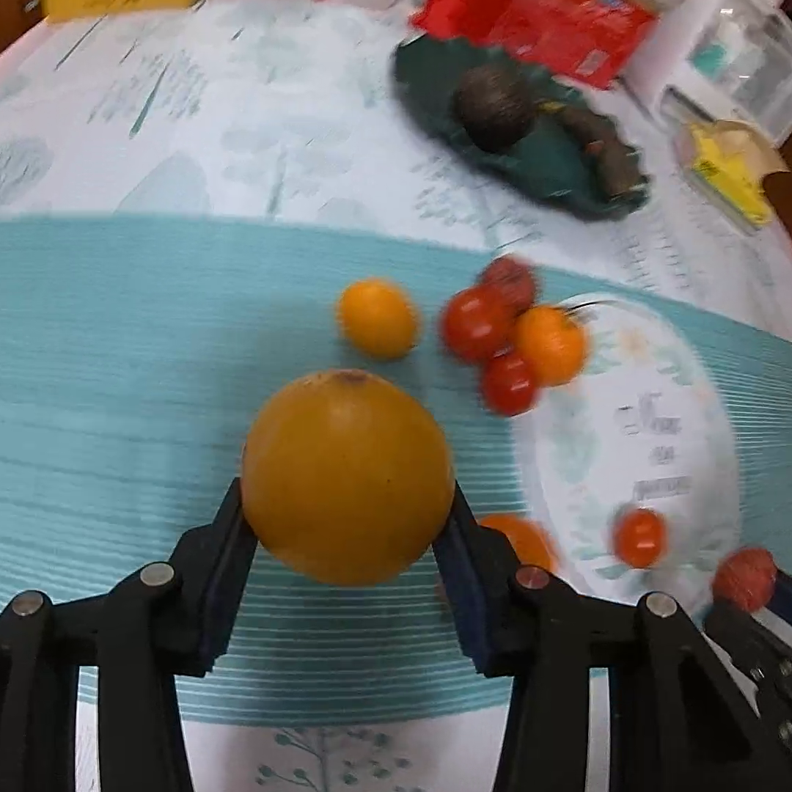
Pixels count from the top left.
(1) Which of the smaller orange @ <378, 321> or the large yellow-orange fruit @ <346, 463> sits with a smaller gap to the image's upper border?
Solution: The smaller orange.
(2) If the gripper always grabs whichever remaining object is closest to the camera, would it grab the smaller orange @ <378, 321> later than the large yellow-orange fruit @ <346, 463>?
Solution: Yes.
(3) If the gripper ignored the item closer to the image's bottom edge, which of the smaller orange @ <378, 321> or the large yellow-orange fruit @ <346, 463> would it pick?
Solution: The smaller orange.
